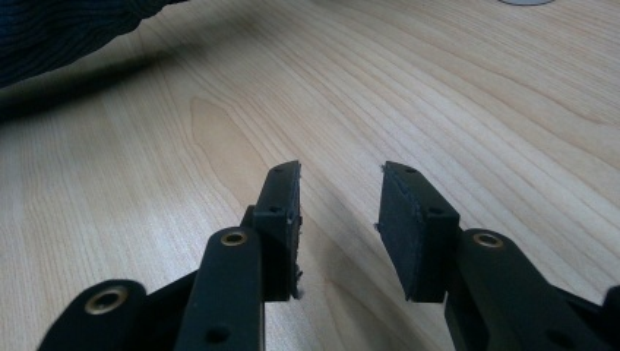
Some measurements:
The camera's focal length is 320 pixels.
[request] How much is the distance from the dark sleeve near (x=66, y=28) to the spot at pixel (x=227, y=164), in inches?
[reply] about 5.0 in
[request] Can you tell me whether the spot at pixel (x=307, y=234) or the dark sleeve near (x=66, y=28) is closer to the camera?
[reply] the spot at pixel (x=307, y=234)
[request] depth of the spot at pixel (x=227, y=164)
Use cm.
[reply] about 15.9 cm
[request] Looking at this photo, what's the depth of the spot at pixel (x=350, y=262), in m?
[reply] about 0.125 m
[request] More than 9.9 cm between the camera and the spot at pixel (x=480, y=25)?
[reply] yep
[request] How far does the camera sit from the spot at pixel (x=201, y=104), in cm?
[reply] about 18.5 cm
